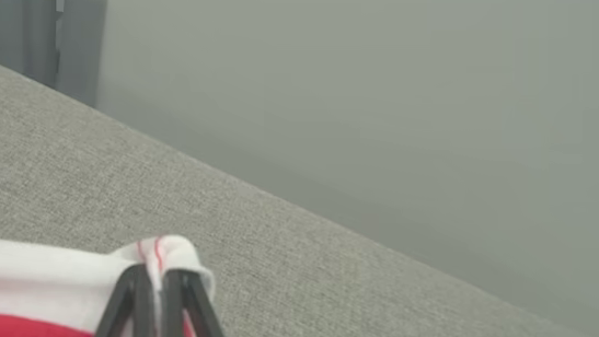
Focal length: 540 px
Q: Is point (330, 271) more distant from the camera than 9.7 cm?
[1] No
[2] Yes
A: [2] Yes
Q: From where the camera sits, does point (313, 245) lie nearer than point (264, 321)?
[1] Yes
[2] No
A: [2] No
Q: Work out how far point (264, 321) is from point (330, 271).
[1] 7.3 cm
[2] 2.1 cm
[3] 3.9 cm
[4] 13.6 cm
A: [3] 3.9 cm
Q: the depth at point (286, 285)?
[1] 5.5 cm
[2] 35.7 cm
[3] 19.1 cm
[4] 10.2 cm
A: [3] 19.1 cm
Q: Does point (264, 215) fall at a range of less than 37 cm from the camera?
[1] No
[2] Yes
A: [2] Yes
Q: In this picture, how far from the camera is point (292, 293)?
[1] 18.9 cm
[2] 5.6 cm
[3] 10.2 cm
[4] 3.0 cm
A: [1] 18.9 cm
Q: What is the depth value of point (265, 251)?
[1] 32.9 cm
[2] 7.3 cm
[3] 12.1 cm
[4] 19.9 cm
A: [4] 19.9 cm
